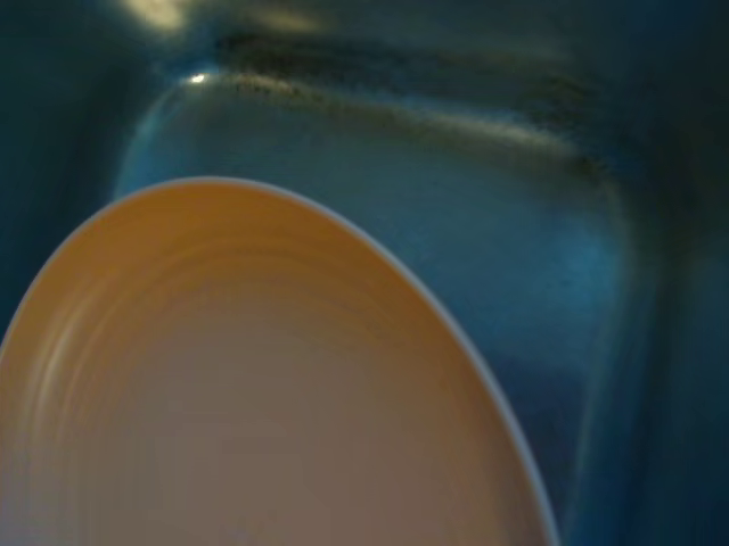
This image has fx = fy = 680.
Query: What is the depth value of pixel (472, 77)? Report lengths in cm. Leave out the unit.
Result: 38.7
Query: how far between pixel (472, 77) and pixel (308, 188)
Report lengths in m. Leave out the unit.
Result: 0.113
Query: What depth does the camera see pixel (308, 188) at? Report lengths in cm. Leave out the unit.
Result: 40.3
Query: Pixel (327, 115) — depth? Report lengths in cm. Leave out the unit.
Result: 40.6
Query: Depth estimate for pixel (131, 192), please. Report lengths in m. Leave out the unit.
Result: 0.416
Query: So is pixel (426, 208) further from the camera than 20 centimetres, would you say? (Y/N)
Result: Y
